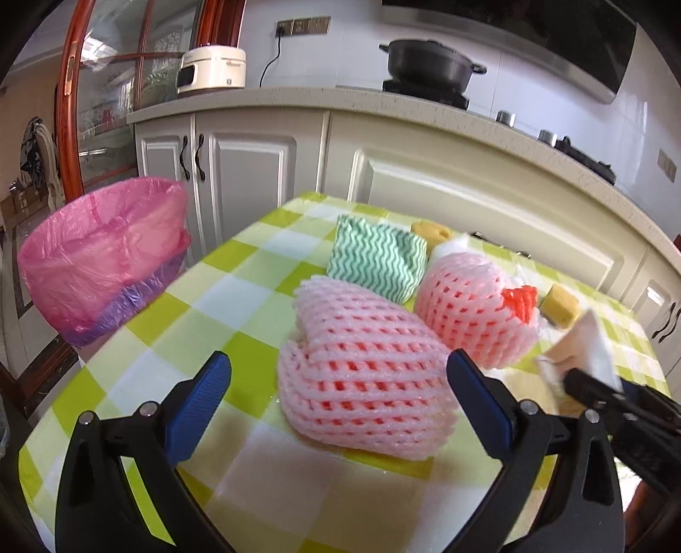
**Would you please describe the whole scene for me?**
Two pink foam nets with something red showing through their holes sit on a table with a green, yellow and white checked covering, along with a green and white zigzag cloth and some yellowish sponge-like pieces. Black gripper jaws with blue pads reach in from the bottom, and another dark gripper at the right is near a white, papery item. Behind the table are white cabinets and a pale counter with a dark pot and a cream-coloured appliance above them.

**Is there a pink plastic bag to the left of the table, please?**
Yes, there is.

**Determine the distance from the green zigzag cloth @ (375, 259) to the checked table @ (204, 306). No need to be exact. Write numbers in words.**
Sixteen centimetres.

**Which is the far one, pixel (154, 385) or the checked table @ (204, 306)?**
The checked table @ (204, 306).

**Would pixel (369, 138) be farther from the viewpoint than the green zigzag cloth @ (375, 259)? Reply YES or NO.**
YES.

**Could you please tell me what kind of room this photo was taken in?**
A kitchen.

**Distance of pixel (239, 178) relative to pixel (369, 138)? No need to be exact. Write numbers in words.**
Thirty-two centimetres.

